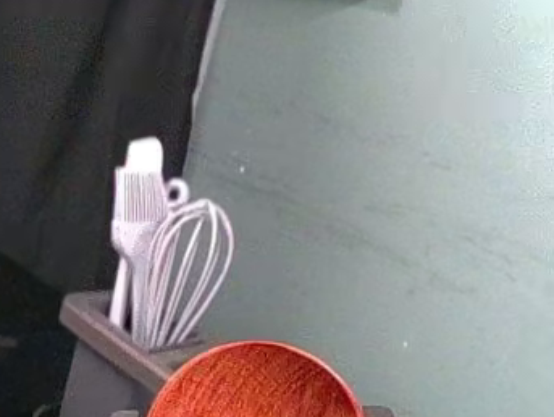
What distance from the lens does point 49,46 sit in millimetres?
847

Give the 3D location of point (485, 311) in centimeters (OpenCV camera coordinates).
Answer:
(24.8, 12.3, 79.6)

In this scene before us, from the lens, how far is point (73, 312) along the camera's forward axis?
35.6cm

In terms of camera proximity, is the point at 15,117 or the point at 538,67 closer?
the point at 538,67

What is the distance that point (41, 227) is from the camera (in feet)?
3.09

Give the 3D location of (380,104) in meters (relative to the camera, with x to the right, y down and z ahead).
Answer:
(0.135, -0.138, 0.857)

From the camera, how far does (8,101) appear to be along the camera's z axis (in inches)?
33.07

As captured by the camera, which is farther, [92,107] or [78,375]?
[92,107]

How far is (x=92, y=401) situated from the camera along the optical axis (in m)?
0.36

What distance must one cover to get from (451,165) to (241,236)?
0.33 meters

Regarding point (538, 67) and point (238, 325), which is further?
point (238, 325)

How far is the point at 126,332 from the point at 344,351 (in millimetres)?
565

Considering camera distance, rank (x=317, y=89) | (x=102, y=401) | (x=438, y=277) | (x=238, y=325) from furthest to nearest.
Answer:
(x=238, y=325) → (x=317, y=89) → (x=438, y=277) → (x=102, y=401)

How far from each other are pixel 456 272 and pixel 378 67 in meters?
0.28

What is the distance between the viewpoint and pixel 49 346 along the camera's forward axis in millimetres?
633

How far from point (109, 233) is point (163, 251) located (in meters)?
0.68

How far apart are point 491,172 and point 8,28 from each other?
63.8 centimetres

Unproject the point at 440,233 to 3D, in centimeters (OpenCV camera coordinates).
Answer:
(20.2, 3.1, 82.1)

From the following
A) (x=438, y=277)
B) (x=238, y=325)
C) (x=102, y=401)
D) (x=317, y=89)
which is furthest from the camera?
(x=238, y=325)

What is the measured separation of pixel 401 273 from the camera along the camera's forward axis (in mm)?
849

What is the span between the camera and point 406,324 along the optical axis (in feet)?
2.78

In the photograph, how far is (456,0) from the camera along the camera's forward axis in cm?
80.3

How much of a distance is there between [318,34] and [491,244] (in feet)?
1.20
